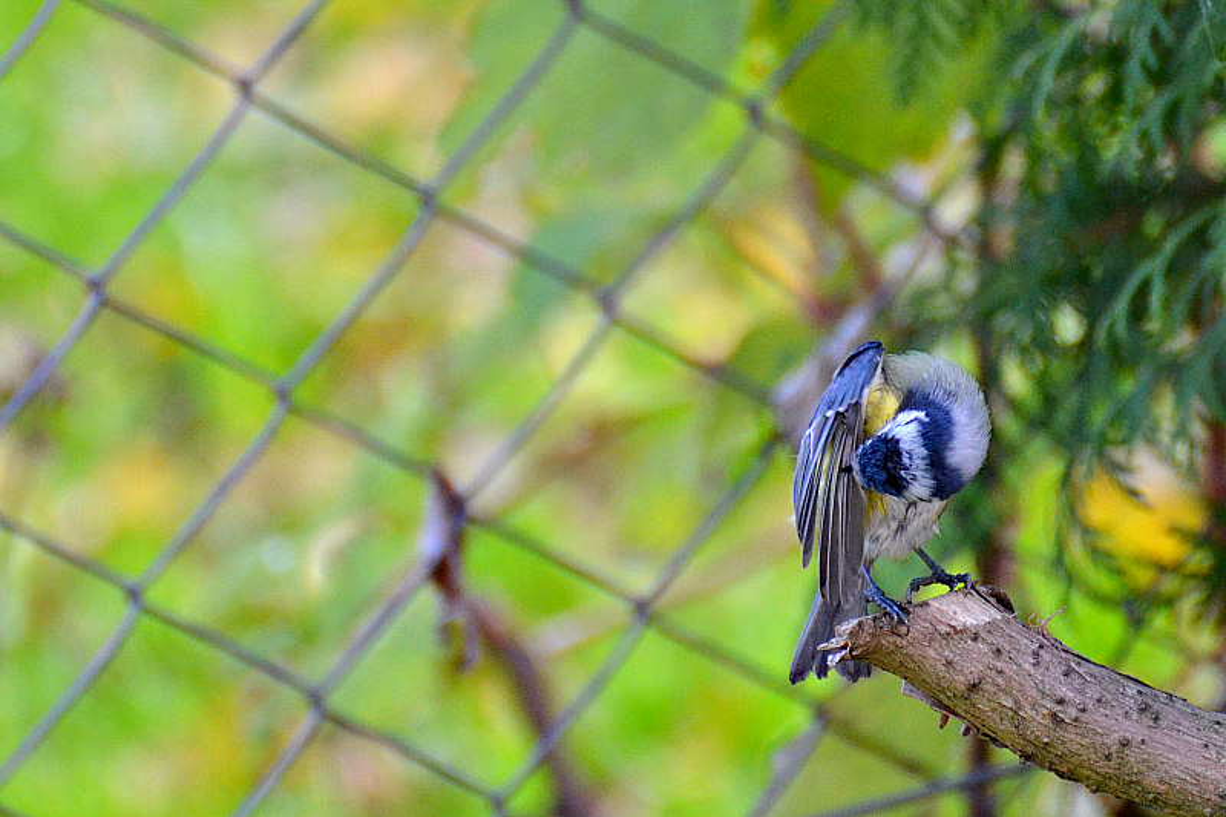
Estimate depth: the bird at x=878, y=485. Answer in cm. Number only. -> 52.5
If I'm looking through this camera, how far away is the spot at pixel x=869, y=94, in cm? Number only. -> 67.8
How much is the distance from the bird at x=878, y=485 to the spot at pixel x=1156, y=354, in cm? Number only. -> 10.6
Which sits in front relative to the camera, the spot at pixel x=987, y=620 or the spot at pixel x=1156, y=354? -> spot at pixel x=987, y=620
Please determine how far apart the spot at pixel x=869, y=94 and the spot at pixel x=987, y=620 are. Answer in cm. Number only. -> 28.7
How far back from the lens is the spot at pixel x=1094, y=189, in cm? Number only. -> 59.2
